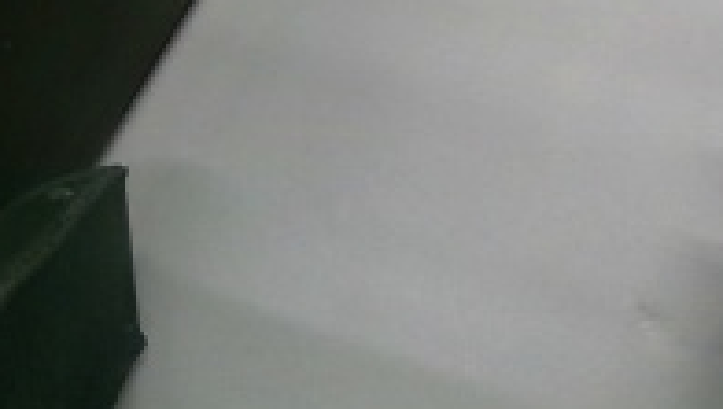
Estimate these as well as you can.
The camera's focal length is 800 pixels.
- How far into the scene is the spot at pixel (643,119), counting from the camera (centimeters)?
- 15.0cm
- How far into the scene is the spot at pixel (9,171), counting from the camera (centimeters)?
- 11.4cm
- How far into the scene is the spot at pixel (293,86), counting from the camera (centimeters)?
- 15.8cm
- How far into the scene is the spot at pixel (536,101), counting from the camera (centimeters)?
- 15.3cm
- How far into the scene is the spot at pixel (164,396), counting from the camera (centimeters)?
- 13.4cm
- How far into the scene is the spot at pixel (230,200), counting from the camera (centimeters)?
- 14.9cm
